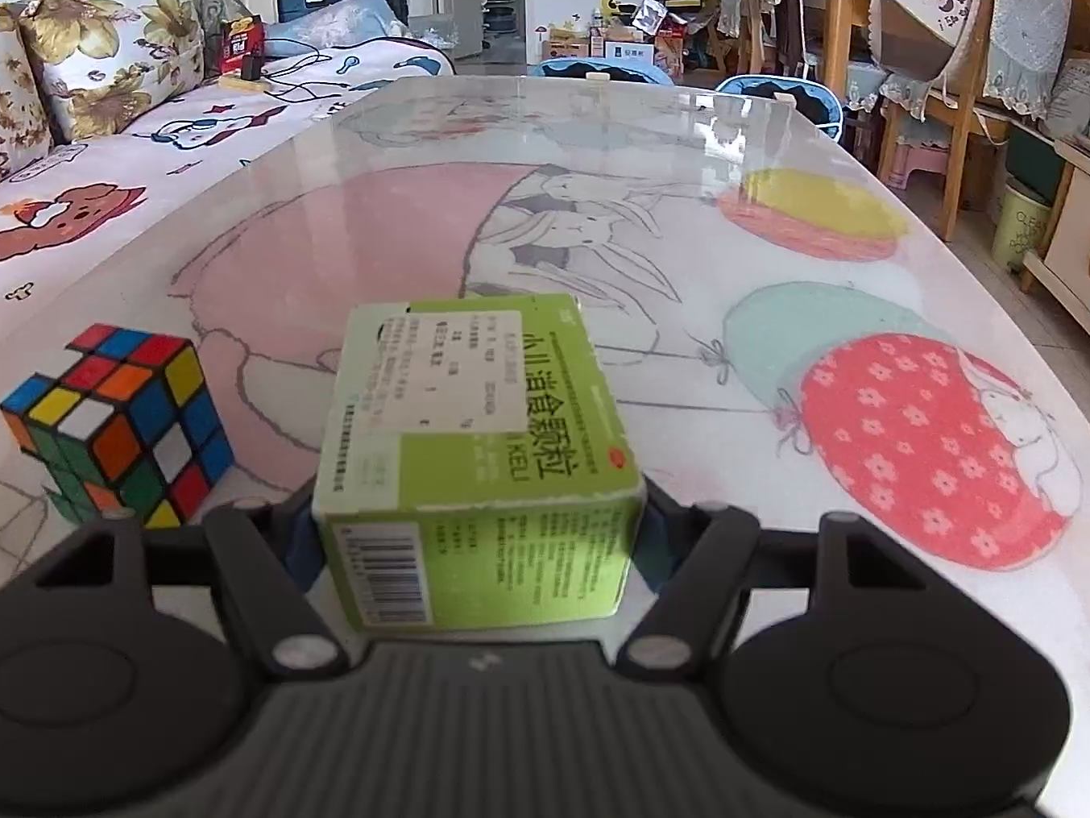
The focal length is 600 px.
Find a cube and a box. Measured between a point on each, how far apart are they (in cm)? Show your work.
Cube: at (122, 423), depth: about 13.6 cm
Box: at (480, 488), depth: about 10.6 cm
Gap across the image: about 9.4 cm
Depth gap = 13.6 - 10.6 = 3.0 cm
Straight-line distance = sqrt(gap across the image^2 + depth gap^2) = sqrt(9.4^2 + 3.0^2) = 9.9 cm
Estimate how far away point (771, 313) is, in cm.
26.2
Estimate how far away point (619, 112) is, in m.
0.613
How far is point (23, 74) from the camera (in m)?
0.822
